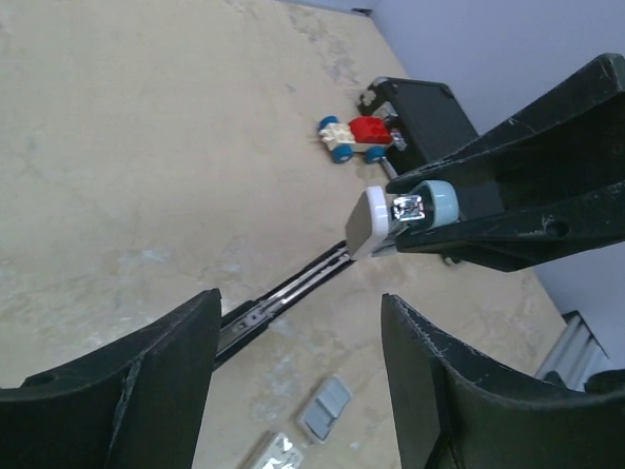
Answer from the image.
Q1. depth from camera for the spot at pixel (164, 172)
No need to be exact.
A1. about 402 mm

Q2. So how far away from us is the spot at pixel (532, 218) in this picture? No need to be exact.
A2. about 195 mm

Q3. What's the camera's distance to the spot at pixel (99, 306)? No need to be exact.
A3. about 316 mm

Q4. What's the depth of the spot at pixel (189, 203) in this frame? No need to be exact.
A4. about 401 mm

Q5. Along the optical axis, what's the offset from the spot at pixel (15, 196) to the spot at pixel (365, 446)? No need to be exact.
A5. about 67 mm

